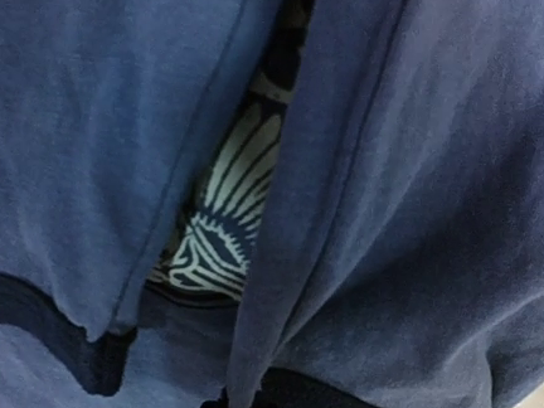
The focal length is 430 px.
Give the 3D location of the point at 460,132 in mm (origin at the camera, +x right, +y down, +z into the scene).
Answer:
(43, -16, 91)

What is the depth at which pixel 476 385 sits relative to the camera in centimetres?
11.6

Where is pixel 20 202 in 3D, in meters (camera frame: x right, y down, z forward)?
(-0.064, 0.000, 0.096)

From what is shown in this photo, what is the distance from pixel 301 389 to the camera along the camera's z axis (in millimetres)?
111

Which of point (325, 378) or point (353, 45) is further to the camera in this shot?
point (325, 378)

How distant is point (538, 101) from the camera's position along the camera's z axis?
0.280 feet

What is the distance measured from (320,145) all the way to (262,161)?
1.5 centimetres

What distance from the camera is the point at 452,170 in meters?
0.095

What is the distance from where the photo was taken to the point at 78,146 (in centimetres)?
8.7

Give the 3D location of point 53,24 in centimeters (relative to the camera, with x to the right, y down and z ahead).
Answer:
(-4.8, -4.0, 8.0)

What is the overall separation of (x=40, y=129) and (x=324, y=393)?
102 millimetres

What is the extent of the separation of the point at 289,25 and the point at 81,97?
0.155 feet

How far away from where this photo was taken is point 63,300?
85 millimetres

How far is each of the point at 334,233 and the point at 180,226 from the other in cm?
3.6

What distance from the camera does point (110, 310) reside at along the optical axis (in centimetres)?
8.3

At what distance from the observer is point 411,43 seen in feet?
0.253

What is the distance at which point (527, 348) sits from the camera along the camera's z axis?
0.374 ft

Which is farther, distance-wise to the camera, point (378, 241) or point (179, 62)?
point (378, 241)

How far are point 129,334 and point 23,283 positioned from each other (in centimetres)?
4.3

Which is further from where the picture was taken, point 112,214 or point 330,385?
point 330,385

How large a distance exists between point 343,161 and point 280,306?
3.2cm
